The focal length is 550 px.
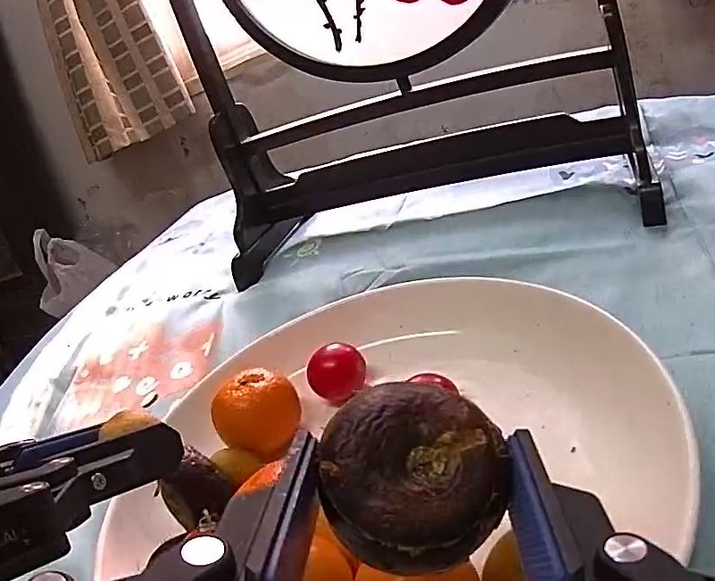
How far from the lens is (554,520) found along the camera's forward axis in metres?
0.080

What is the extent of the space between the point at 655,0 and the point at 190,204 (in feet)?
3.860

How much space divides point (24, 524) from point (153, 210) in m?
1.454

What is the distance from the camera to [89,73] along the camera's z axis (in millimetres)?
1017

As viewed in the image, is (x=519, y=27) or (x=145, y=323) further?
(x=519, y=27)

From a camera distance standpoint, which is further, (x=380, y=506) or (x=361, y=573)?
(x=361, y=573)

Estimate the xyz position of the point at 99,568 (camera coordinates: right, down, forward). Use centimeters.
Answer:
(-11.9, 12.2, 20.4)

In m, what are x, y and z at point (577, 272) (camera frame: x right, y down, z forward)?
(0.135, -0.012, 0.319)

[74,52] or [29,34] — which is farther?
[29,34]

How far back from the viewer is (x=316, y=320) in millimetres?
316

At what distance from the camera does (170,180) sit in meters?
1.373

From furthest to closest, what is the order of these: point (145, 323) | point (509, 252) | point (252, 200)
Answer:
point (252, 200), point (145, 323), point (509, 252)

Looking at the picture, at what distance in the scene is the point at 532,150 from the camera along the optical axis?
0.409 metres

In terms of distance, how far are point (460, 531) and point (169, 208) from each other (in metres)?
1.453

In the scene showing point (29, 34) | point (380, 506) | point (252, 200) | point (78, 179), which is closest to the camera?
point (380, 506)

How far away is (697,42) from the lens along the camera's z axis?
78.4 centimetres

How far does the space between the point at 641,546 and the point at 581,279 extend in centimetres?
26.3

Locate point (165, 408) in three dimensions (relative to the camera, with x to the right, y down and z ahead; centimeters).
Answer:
(-13.3, 7.9, 35.5)

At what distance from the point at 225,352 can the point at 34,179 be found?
1451 millimetres

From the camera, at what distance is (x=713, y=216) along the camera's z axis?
11.88 inches

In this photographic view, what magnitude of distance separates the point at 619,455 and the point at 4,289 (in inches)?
74.26

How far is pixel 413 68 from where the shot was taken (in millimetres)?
405

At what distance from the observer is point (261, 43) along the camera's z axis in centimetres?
46.0
